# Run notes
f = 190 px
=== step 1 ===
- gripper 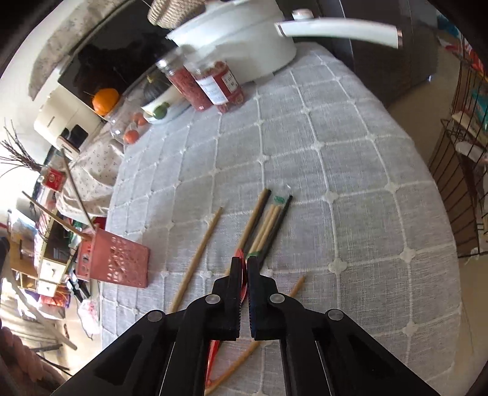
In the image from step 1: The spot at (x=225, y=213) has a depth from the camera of twenty-three centimetres.
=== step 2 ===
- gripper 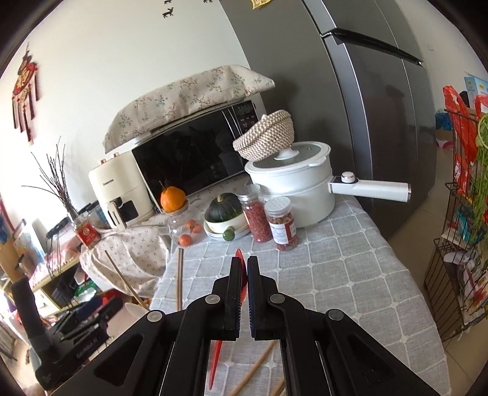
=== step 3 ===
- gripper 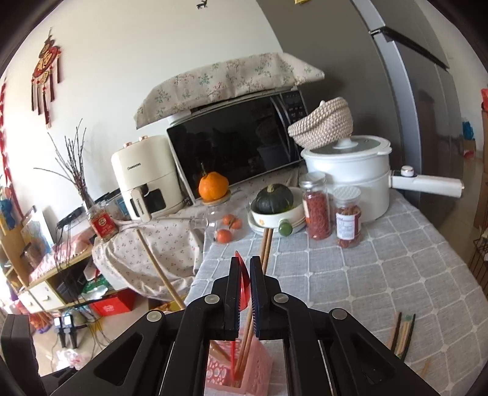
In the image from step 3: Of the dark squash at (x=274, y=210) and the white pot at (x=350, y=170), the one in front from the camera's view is the white pot.
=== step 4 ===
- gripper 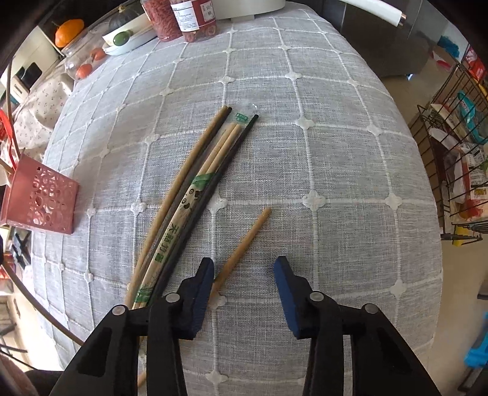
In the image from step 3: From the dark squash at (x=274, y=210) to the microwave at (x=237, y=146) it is twenty-three centimetres.
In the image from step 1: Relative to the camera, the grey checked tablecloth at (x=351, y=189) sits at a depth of seventeen centimetres.
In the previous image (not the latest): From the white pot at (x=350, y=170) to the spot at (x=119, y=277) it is eighty centimetres.
